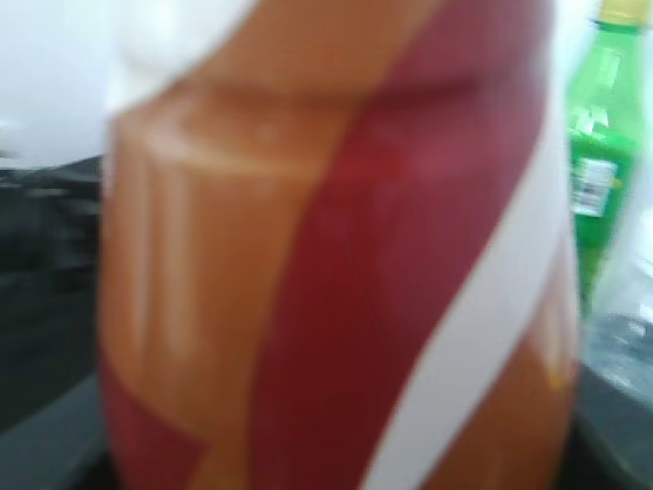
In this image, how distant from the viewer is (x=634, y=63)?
0.264 metres

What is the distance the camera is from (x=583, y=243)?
0.947 ft

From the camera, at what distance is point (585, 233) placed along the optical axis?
285mm

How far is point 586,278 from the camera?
301 millimetres

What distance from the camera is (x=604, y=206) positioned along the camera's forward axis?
0.277m

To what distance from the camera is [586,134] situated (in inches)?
10.56
